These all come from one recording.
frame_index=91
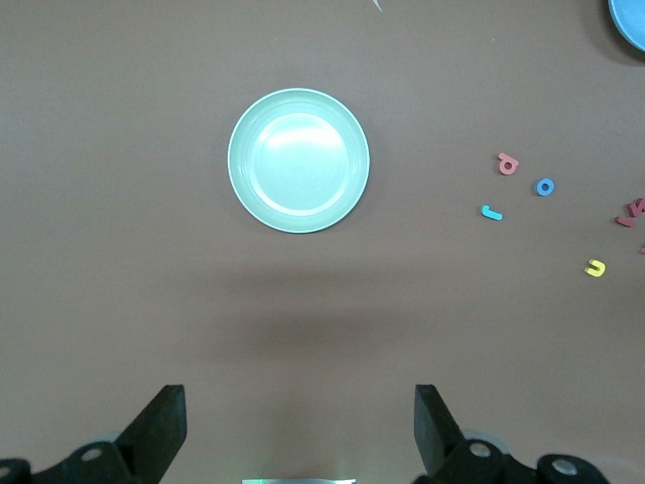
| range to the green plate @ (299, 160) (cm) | 56 |
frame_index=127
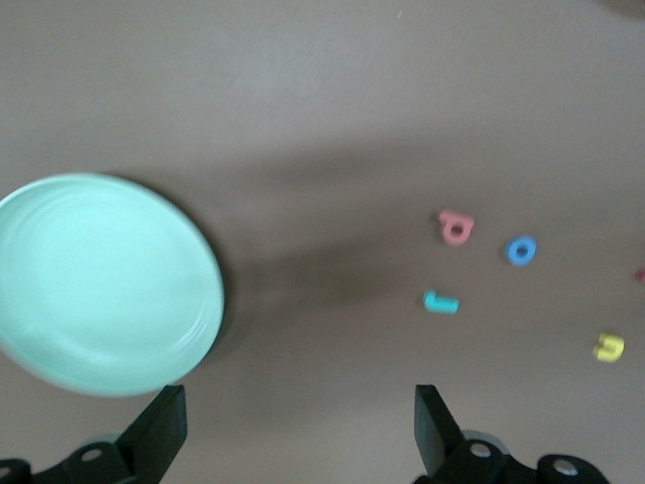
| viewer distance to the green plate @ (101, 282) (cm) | 34 |
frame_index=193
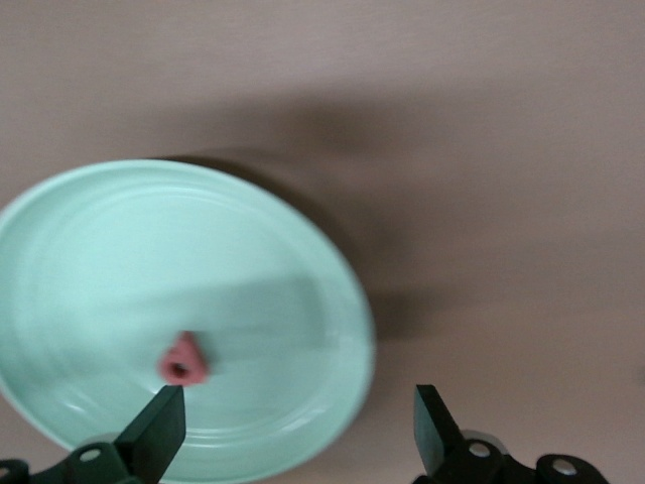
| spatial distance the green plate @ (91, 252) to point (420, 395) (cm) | 17 |
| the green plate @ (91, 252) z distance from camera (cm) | 20 |
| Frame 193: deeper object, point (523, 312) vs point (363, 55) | point (523, 312) |
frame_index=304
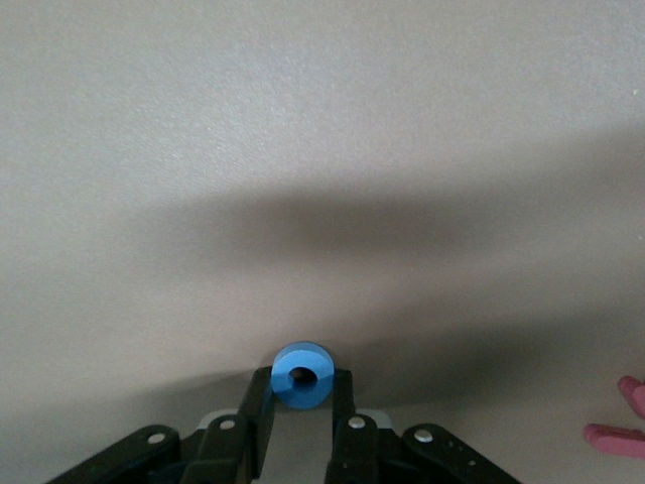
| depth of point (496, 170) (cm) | 15 |
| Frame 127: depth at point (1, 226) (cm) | 30 |
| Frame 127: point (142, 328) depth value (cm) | 35 |
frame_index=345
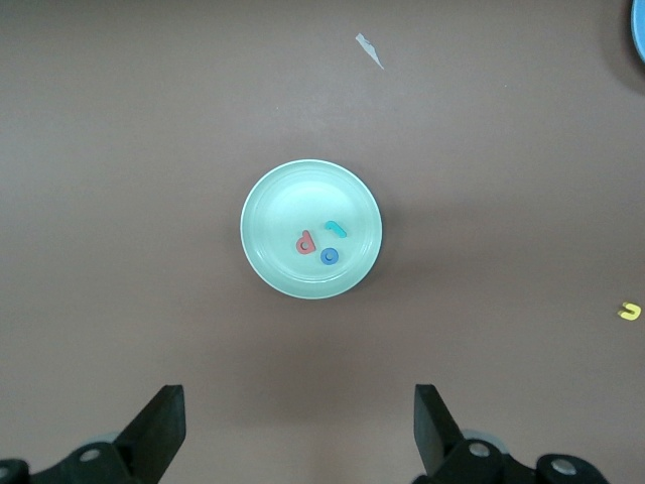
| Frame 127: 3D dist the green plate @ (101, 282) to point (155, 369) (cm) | 9 |
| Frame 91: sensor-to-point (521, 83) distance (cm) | 55 |
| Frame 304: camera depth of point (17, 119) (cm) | 14 |
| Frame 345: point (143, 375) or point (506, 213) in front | point (506, 213) |
